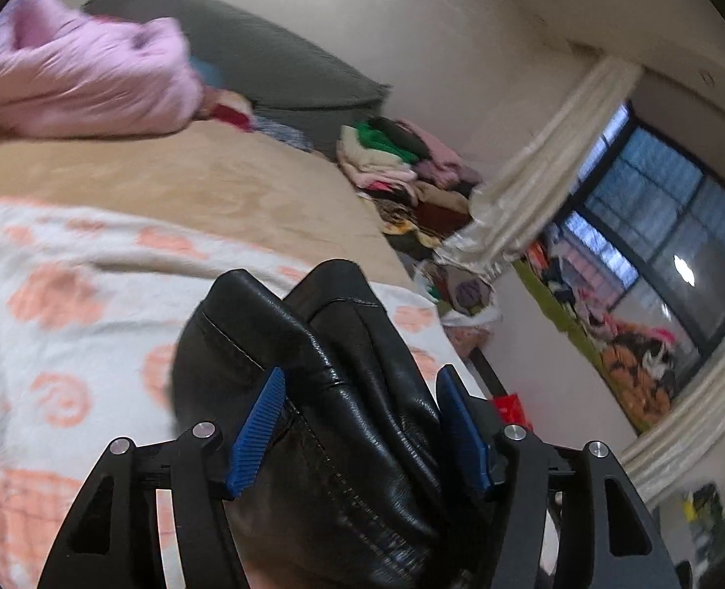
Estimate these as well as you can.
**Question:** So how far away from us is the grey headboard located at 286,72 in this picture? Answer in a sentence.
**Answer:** The camera is separated from the grey headboard located at 286,72 by 140.9 centimetres.

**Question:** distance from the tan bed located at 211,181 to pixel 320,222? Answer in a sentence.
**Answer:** Going straight from the tan bed located at 211,181 to pixel 320,222 covers 35.4 centimetres.

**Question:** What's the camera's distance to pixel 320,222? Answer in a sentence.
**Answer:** Judging by eye, pixel 320,222 is 91.4 centimetres from the camera.

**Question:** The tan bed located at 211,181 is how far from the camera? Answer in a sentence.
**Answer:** The tan bed located at 211,181 has a depth from the camera of 70.9 centimetres.

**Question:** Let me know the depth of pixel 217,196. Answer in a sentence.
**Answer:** Along the camera's viewing axis, pixel 217,196 is 67.1 centimetres out.

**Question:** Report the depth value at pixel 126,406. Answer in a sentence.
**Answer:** The depth of pixel 126,406 is 23.2 centimetres.

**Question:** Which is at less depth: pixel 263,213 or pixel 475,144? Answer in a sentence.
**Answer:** Comparing pixel 263,213 and pixel 475,144, the smaller distance from the camera belongs to pixel 263,213.

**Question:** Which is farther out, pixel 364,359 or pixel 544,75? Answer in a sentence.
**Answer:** Given pixel 364,359 and pixel 544,75, the farther one from the lens is pixel 544,75.

